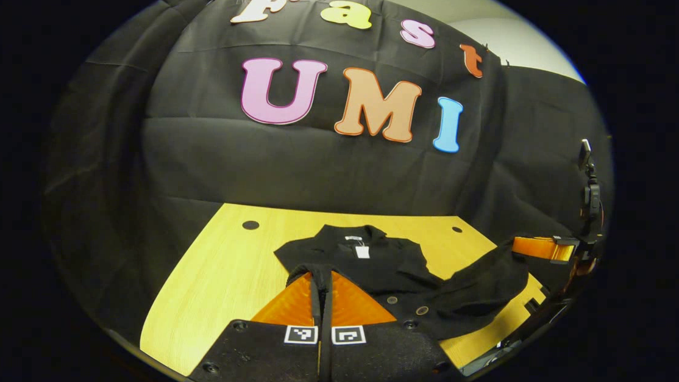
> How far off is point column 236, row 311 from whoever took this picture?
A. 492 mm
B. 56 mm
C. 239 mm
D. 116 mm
C
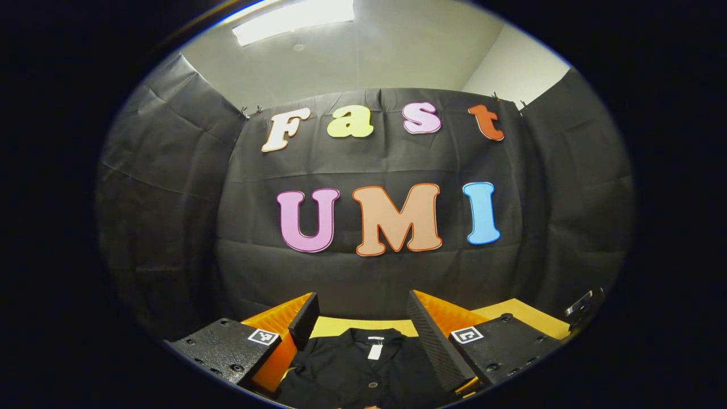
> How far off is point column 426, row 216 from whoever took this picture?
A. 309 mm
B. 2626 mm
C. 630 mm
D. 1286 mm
C
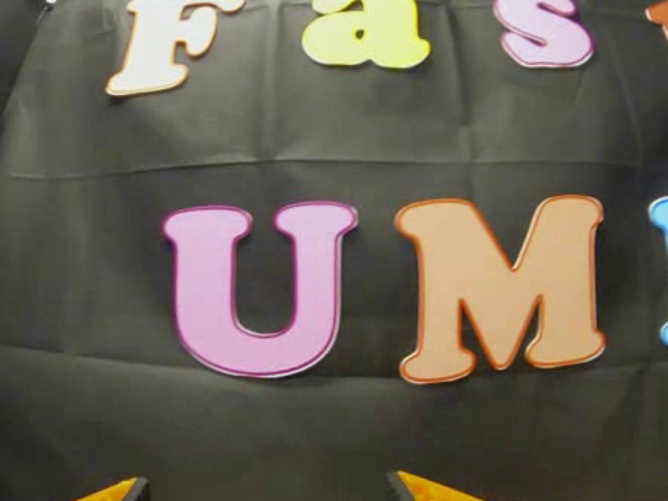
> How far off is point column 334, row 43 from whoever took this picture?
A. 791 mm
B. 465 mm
A
